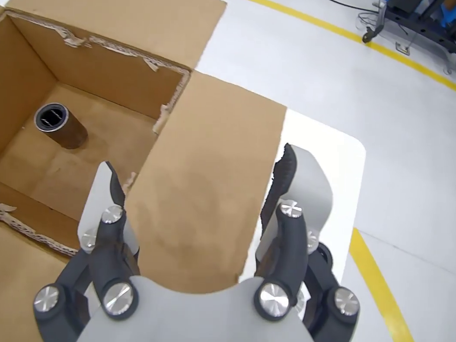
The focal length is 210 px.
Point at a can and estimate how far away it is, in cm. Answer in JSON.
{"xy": [58, 125], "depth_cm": 30.3}
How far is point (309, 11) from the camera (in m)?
1.505
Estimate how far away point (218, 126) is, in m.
0.220
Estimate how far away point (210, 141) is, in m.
0.214
